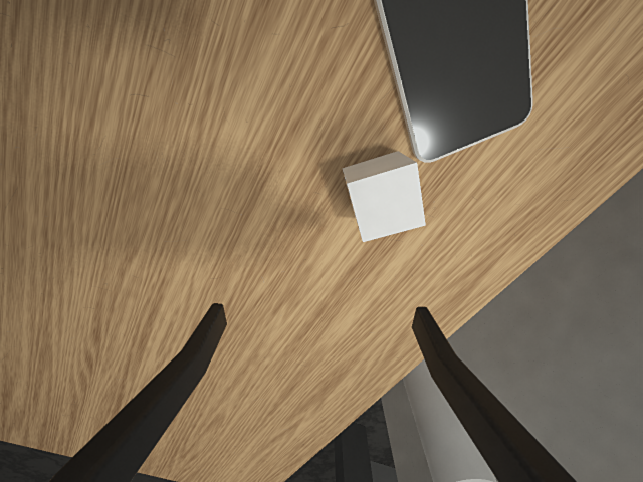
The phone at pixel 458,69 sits 15.8 cm from the gripper's fingertips.
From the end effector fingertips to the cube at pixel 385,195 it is 8.1 cm.
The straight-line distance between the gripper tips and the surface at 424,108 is 13.9 cm.
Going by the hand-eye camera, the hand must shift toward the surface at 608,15 up.
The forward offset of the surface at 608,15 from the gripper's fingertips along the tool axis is 10.4 cm.
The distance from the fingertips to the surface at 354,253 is 11.1 cm.
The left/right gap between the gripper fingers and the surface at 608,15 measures 16.0 cm to the right.
